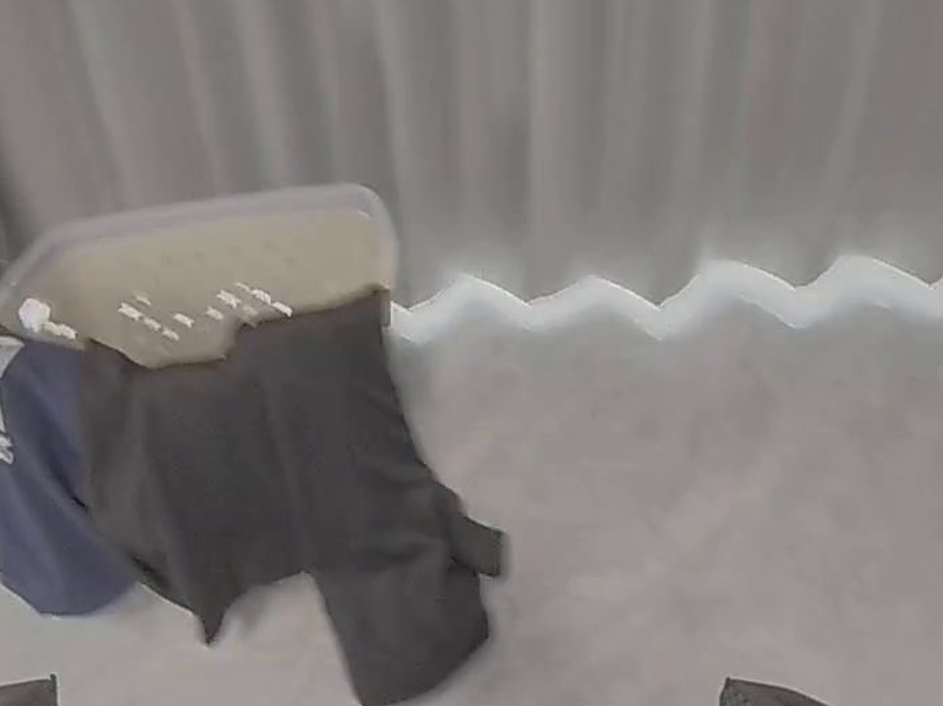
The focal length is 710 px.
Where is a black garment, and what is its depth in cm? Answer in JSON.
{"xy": [254, 467], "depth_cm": 57.6}
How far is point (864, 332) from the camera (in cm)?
96.9
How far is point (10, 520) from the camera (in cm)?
57.7
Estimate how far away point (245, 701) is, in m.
0.647
